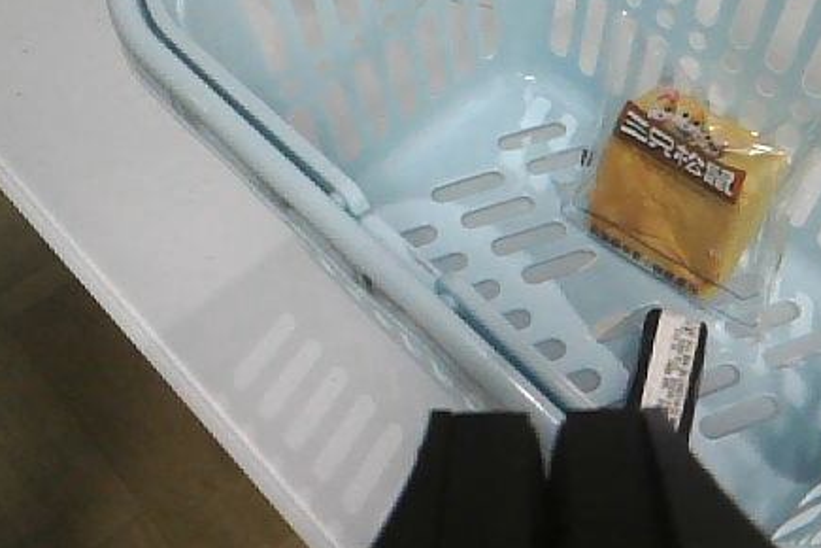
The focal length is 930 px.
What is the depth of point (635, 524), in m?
0.090
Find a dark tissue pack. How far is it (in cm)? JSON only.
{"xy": [672, 358], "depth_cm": 37.1}
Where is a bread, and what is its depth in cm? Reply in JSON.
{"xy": [686, 193], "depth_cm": 40.6}
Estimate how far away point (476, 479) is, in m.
0.096
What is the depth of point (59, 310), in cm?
137.5
